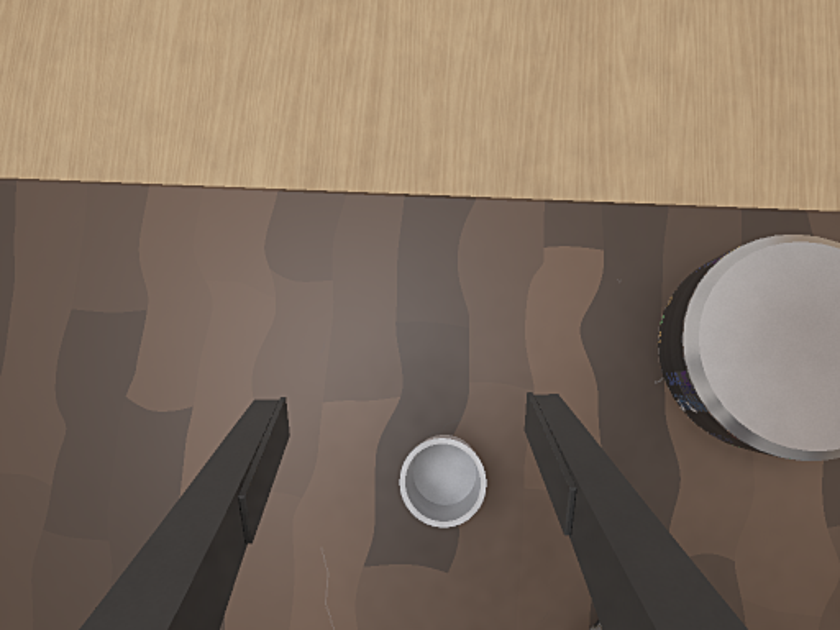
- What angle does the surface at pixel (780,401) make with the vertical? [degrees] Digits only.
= 90
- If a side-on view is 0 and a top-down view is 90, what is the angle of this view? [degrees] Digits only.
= 82
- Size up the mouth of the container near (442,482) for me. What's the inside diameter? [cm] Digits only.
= 3
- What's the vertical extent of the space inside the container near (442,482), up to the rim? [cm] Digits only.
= 2
